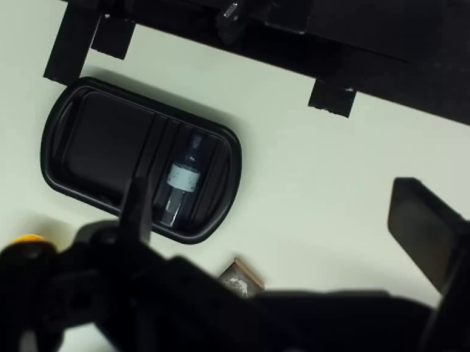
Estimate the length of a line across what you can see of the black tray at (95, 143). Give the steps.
Actual size ≈ 25.8 cm
Opposite edges: (45, 123), (235, 196)
Size in the image = √((235 − 45)² + (196 − 123)²) = 204 px
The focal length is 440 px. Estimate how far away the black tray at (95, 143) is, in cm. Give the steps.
Depth = focal length × actual size ÷ size in the image = 440 × 25.8 ÷ 204 = 55.6 cm
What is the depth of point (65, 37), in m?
0.602
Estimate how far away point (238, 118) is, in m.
0.562
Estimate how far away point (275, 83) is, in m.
0.555
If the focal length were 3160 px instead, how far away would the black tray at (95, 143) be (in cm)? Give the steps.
Depth = focal length × actual size ÷ size in the image = 3160 × 25.8 ÷ 204 = 399.6 cm
